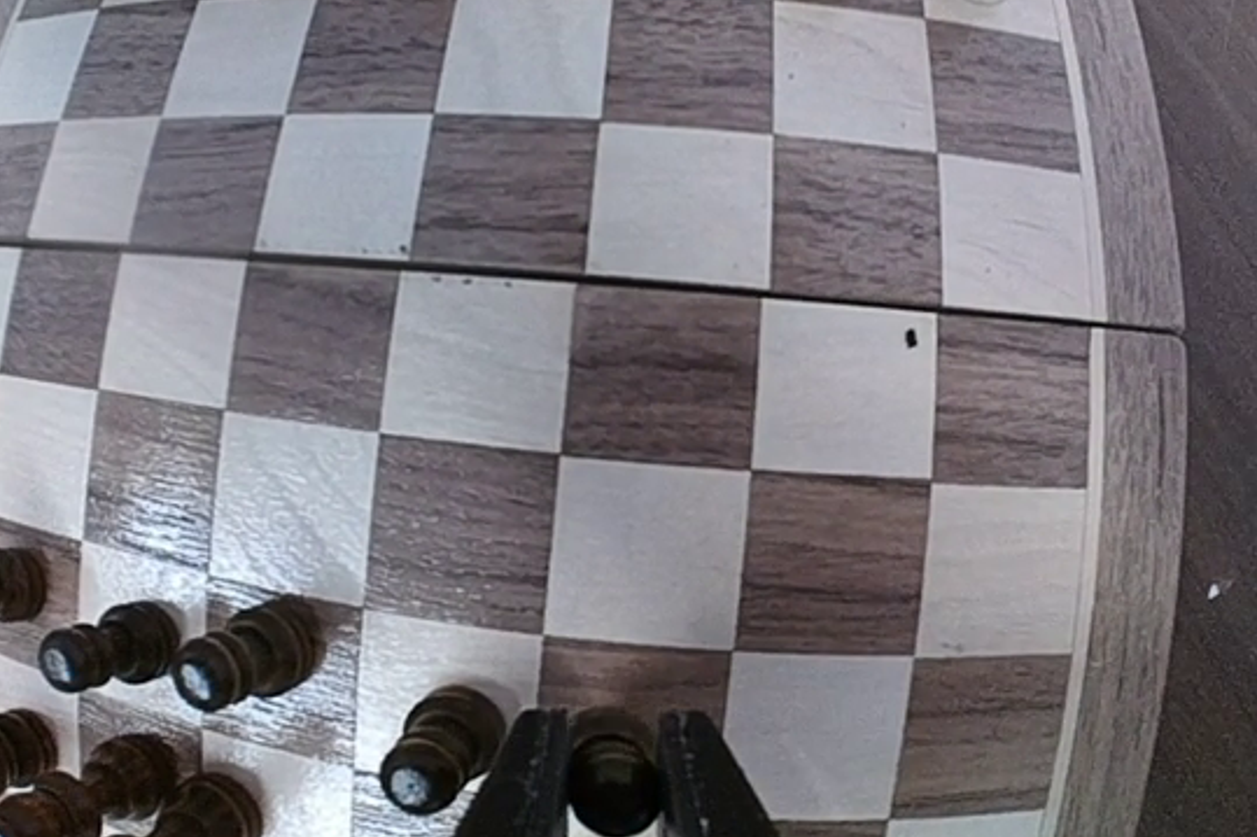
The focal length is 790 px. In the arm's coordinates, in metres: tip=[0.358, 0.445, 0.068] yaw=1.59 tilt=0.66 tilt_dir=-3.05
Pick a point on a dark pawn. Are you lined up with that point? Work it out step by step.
Dark pawn: at (614, 768)
Where the gripper would land if lowered vertically: (611, 747)
Gap right in the image ≈ 0.001 m
Gap up in the image ≈ -0.001 m
Image right, in the arm's axes = (cos(yaw), sin(yaw)) = (cos(1.59), sin(1.59)) = (-0.019, 1.000)
Image up, in the arm's axes = (-sin(yaw), cos(yaw)) = (-1.000, -0.019)
Move = gap right × image right + gap up × image up = 0.001 × (-0.019, 1.000) + (-0.001) × (-1.000, -0.019) = (0.001, 0.001) m
New position = tip + move = (0.358, 0.445) + (0.001, 0.001) = (0.359, 0.446) m
Distance to move = √(0.001² + 0.001²) = 0.001 m
Lined up (within 0.02 m)? 0.001 < 0.02, so yes
